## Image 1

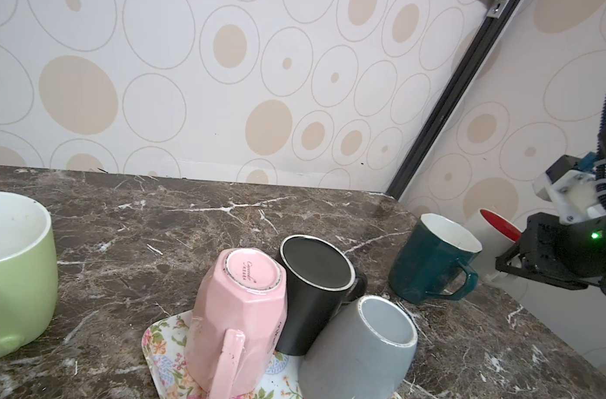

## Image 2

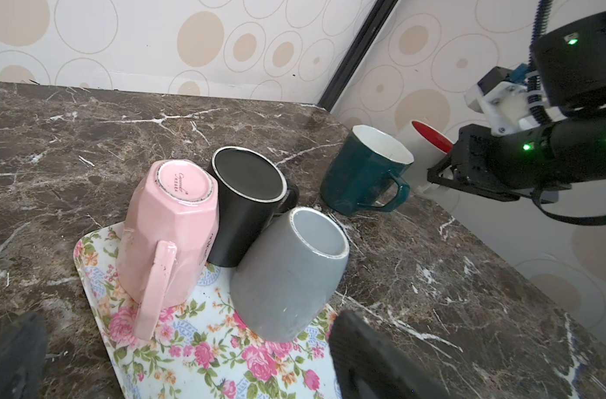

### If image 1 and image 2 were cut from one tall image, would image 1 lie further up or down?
up

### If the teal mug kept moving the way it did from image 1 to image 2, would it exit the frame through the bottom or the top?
the top

